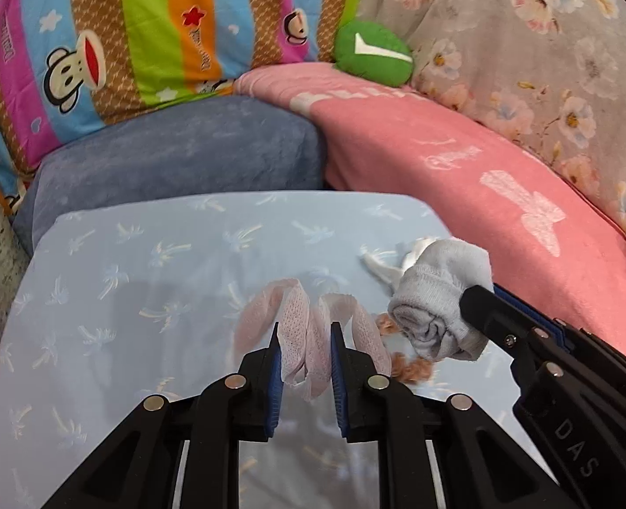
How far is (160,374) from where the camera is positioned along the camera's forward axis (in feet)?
0.649

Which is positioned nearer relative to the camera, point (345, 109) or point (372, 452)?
point (372, 452)

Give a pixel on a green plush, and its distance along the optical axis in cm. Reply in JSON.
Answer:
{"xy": [372, 54], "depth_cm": 87.2}

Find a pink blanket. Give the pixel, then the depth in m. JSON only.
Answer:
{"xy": [458, 166], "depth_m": 0.467}

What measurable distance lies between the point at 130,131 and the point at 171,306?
0.596m

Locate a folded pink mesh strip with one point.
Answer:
[303, 326]

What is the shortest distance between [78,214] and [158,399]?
1.452 feet

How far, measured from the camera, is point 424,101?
825mm

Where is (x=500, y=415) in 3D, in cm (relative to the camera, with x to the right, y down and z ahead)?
(20.0, 16.9, 19.9)

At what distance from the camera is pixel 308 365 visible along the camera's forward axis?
11.1cm

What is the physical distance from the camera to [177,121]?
0.599 metres

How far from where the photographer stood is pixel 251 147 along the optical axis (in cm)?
55.8

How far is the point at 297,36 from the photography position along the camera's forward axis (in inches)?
29.36

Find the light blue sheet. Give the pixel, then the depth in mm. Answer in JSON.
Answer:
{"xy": [127, 281], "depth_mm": 257}

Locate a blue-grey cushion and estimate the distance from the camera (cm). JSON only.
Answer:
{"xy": [180, 158], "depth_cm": 46.9}

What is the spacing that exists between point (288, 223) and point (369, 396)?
0.294 metres

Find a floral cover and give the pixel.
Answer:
(547, 60)

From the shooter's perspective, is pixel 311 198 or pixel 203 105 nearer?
pixel 311 198

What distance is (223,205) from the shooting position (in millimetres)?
360

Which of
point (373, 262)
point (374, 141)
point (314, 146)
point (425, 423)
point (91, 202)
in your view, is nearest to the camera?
point (425, 423)

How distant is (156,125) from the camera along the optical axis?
0.578 meters

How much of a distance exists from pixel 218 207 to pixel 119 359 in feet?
0.775

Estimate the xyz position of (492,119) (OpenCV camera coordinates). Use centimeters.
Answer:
(70.0, -52.9, 79.1)
